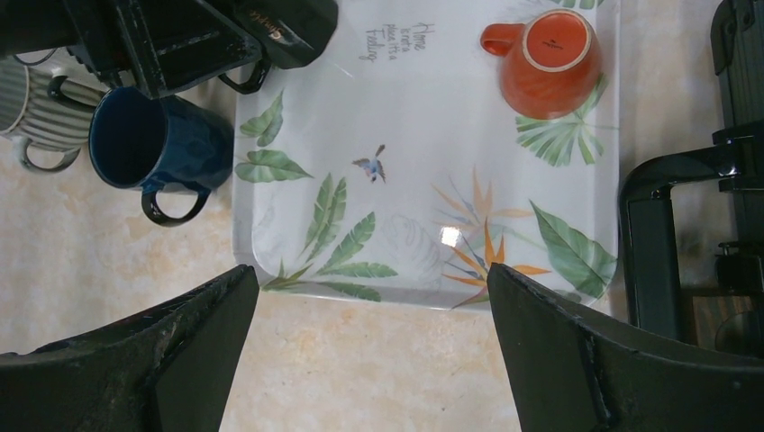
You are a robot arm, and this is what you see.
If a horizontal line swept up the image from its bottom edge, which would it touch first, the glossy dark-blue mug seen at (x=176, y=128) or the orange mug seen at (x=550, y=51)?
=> the glossy dark-blue mug
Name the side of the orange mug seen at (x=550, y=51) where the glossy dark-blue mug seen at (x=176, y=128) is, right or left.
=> left
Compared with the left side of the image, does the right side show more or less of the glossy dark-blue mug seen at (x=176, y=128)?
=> less
